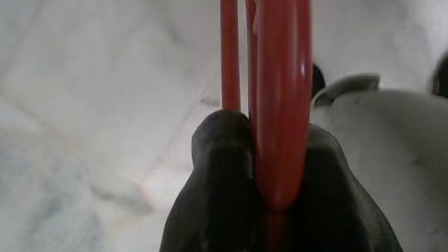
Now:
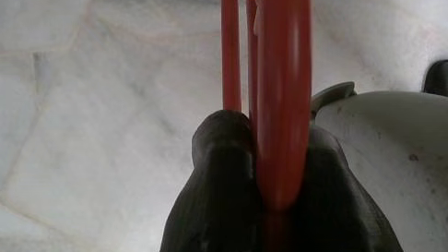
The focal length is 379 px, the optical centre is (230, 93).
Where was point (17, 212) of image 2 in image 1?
[11, 104]
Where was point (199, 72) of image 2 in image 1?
out of view
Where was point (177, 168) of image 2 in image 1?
[180, 79]
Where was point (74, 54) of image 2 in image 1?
out of view
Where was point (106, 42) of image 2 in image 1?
out of view
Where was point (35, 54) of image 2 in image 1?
out of view
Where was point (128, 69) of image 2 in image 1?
out of view
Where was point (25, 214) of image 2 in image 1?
[20, 107]
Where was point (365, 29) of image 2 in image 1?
out of view
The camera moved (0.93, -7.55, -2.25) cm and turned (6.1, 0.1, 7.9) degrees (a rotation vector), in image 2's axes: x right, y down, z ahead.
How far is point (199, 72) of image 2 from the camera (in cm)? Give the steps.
In image 1: out of view, so can't triangulate
Estimated depth ≈ 65.5 cm
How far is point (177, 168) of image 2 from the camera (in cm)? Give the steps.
In image 1: (180, 79)
Lens distortion: small
Without the rotation = (180, 79) rotated by (-6.1, -0.1, -7.9) degrees = (181, 126)
Parallax in y = 126 − 168 = -42 px
Pixels from centre = 126 − 93 = 33 px
Depth = (focal length × move down − pixels from centre × move ahead) ÷ parallax = (379 × (-7.55) − 33 × (-2.25)) ÷ (-42) = (-2861.45 − (-74.25)) ÷ (-42) = -2787.2 ÷ (-42) = 66.4 cm
